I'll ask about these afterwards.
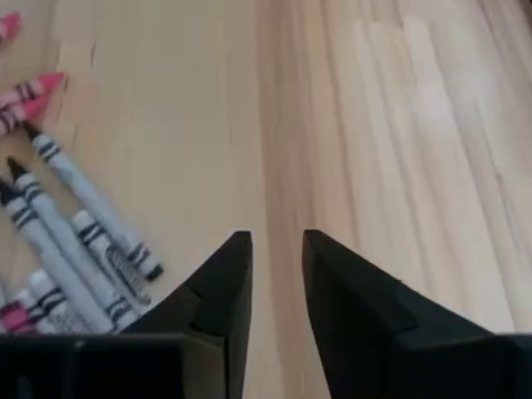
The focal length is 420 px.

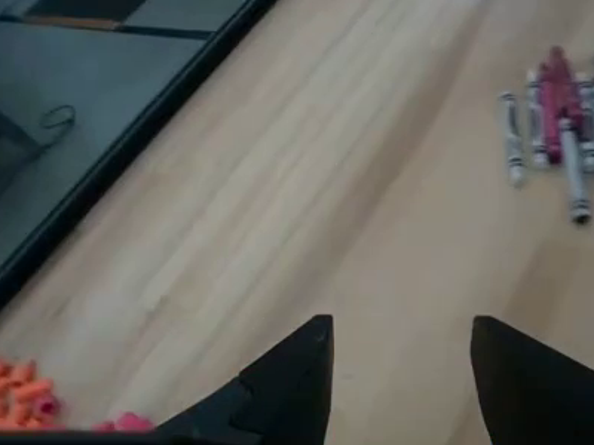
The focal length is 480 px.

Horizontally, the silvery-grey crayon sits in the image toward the right.
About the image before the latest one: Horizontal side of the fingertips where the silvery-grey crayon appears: left
